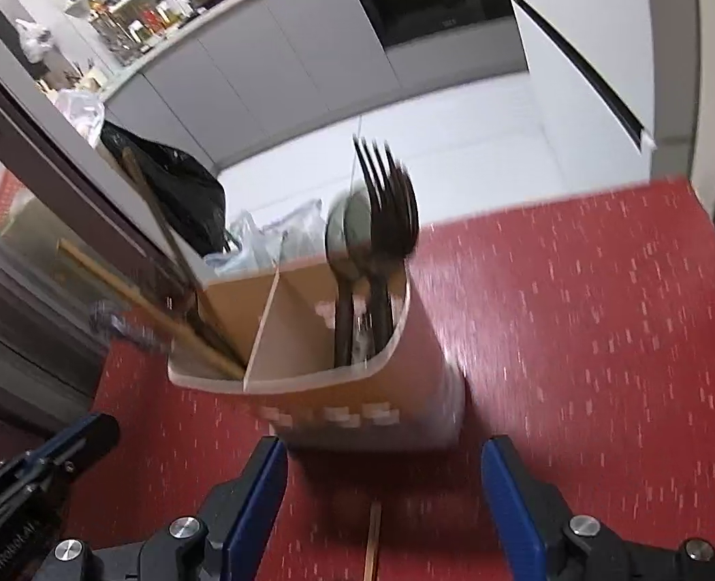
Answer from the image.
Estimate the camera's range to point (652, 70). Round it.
It's about 32 cm away.
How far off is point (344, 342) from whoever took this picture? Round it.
Roughly 25 cm from the viewpoint.
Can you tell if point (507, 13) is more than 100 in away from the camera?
no
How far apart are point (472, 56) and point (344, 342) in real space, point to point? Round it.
Roughly 171 cm in a straight line.
